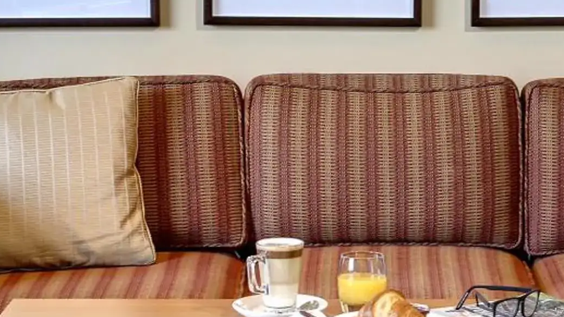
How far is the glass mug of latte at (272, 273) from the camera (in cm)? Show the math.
Edges: (275, 237), (275, 309)
Physical span ~ 12.0 cm
Span in the image = 309 - 237 = 72 px
Focal length ~ 1390 px
Distance = focal length * physical span / span in the image = 1390 * 12.0 / 72 = 231.7 cm
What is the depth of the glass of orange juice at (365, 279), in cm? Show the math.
Edges: (357, 249), (357, 310)
Physical span ~ 10.3 cm
Span in the image = 310 - 249 = 61 px
Distance = focal length * physical span / span in the image = 1390 * 10.3 / 61 = 234.7 cm
